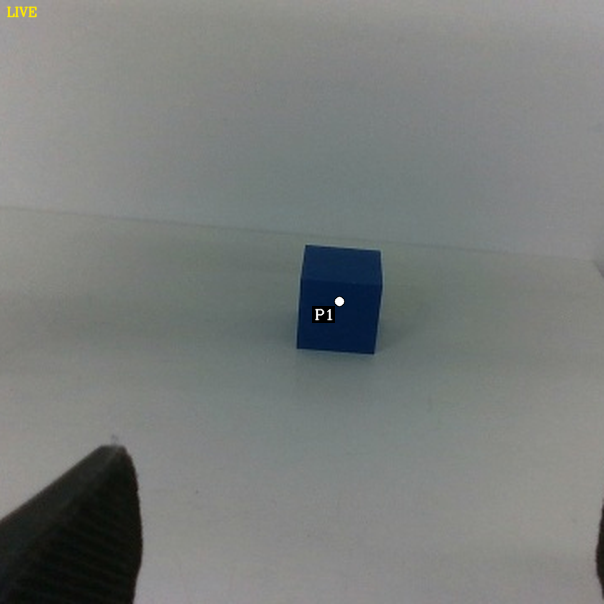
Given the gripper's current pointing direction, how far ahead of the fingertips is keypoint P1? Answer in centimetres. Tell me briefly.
Approx. 34.0 centimetres.
